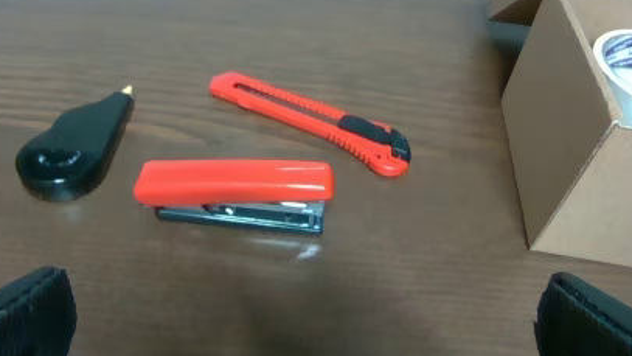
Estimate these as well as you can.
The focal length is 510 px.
Operator: Reading this image like a line of Arabic text, which would you reach first, the red stapler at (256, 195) or the red box cutter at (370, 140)?
A. the red stapler B. the red box cutter
Robot: B
Operator: A box must be placed so both the red stapler and the red box cutter are to its right in the image. Which one should it sit just beside, the red box cutter or the red stapler?
A. the red box cutter B. the red stapler
Robot: B
Operator: Does a band rising from the image's bottom edge touch the red box cutter before it touches the red stapler?
A. yes B. no
Robot: B
